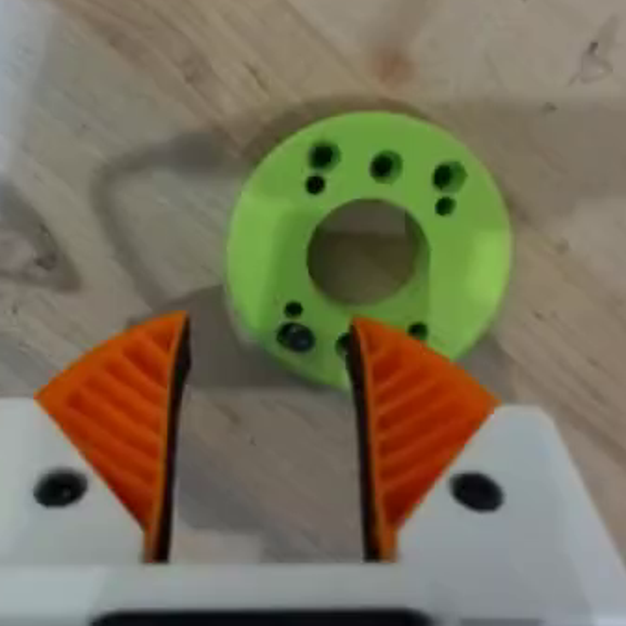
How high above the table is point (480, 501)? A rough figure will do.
130 mm
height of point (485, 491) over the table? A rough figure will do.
128 mm
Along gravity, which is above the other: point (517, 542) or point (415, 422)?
point (517, 542)
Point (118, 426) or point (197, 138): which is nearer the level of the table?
point (197, 138)
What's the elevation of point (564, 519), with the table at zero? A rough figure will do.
136 mm
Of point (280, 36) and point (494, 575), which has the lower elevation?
point (280, 36)
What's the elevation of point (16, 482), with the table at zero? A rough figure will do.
131 mm
